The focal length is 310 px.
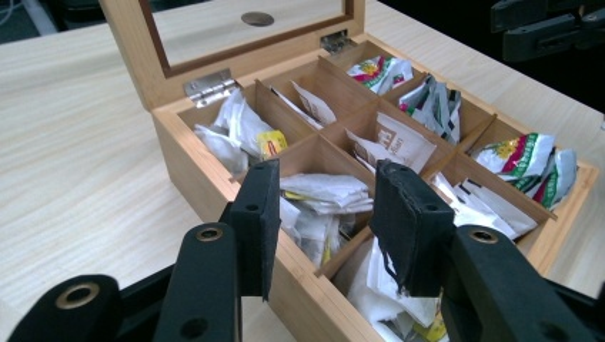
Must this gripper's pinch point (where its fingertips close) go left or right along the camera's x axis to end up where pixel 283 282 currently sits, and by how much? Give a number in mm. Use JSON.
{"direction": "left", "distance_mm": 20}

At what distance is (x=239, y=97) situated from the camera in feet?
0.74

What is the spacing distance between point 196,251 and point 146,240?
18.5cm

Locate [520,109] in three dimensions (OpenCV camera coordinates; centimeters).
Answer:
(28.3, -8.1, 40.0)

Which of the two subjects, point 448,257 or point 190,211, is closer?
point 448,257

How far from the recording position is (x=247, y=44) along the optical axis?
0.790 ft

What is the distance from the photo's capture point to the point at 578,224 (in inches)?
11.35

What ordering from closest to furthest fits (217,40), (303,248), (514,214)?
(303,248) < (514,214) < (217,40)

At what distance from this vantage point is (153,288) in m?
0.07

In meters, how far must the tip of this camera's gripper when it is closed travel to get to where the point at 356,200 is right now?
0.07

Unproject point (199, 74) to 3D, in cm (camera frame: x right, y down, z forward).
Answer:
(-7.3, -6.8, 21.9)

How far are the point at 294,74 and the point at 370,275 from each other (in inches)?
7.04

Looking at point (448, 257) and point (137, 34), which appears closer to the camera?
point (448, 257)

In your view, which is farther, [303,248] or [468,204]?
[468,204]

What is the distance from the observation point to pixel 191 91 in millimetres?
218

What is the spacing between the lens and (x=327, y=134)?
217mm

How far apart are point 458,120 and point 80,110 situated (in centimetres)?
35.0

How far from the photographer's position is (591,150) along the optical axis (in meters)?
0.36

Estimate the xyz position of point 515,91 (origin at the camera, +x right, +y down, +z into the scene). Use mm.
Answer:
(296, -110, 426)

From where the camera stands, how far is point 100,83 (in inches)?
12.86

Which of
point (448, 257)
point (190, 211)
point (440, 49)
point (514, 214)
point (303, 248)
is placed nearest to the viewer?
point (448, 257)

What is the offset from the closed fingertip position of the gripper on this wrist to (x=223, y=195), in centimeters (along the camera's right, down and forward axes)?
(-5.3, 0.6, 5.6)

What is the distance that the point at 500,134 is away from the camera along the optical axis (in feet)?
0.83

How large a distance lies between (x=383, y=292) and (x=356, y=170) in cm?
7.7

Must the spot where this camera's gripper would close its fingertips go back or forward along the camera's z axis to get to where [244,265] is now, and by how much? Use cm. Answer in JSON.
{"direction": "back", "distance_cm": 3.6}

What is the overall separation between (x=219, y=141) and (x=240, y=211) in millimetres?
128

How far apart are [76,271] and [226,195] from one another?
0.412 feet
